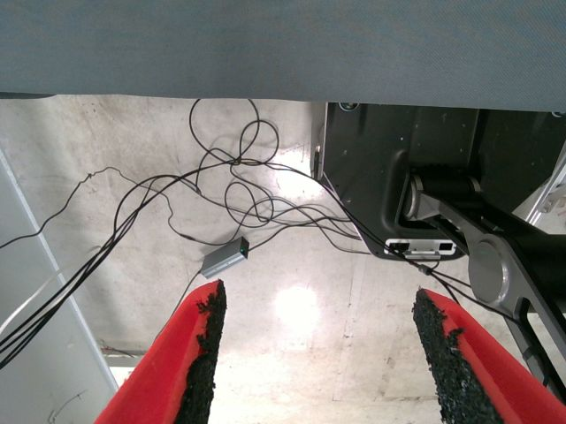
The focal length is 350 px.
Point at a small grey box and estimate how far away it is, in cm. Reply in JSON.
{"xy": [224, 258], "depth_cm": 135.7}
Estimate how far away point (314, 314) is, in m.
1.701
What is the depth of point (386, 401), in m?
2.231
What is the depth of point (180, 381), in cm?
6.4
